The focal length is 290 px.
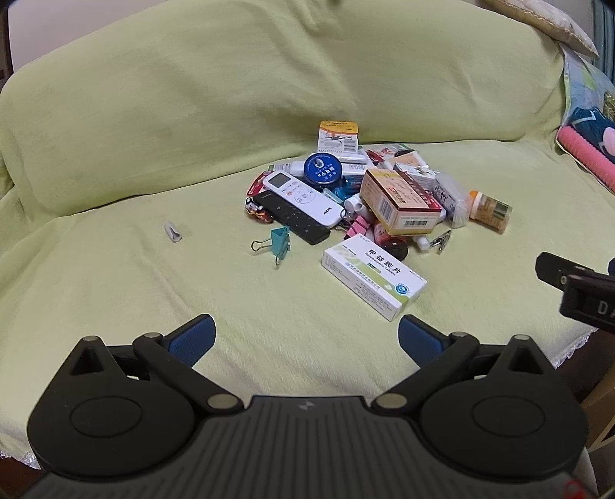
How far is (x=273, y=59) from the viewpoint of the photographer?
0.52 m

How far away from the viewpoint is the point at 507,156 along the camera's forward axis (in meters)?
0.62

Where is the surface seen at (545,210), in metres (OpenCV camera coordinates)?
(0.477, -0.078, 0.436)

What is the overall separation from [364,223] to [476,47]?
0.65 m

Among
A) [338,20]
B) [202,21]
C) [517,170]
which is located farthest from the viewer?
[517,170]

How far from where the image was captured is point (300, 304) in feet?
1.09

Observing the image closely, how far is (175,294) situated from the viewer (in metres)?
0.35

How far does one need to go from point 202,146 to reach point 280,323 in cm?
45.5

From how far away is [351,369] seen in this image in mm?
267

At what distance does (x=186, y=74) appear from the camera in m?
0.49

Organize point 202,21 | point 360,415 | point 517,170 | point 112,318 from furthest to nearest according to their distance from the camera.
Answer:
point 517,170 → point 202,21 → point 112,318 → point 360,415

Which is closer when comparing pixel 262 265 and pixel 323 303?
pixel 323 303

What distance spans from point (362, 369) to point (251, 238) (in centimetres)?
25.7

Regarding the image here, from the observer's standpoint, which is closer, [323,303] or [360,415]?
[360,415]

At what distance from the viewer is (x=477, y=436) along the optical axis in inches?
1.65

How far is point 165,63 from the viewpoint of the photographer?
1.518 ft

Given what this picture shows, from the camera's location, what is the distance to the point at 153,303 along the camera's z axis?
13.38 inches

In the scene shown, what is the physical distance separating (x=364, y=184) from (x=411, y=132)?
371 mm

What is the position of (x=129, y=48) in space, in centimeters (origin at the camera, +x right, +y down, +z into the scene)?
(-39.8, -44.1, 42.2)

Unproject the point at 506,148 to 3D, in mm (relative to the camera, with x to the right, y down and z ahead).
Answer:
(573, -293, 663)

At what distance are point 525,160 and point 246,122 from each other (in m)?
0.75

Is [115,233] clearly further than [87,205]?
No

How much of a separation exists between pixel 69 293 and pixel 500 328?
2.125 feet
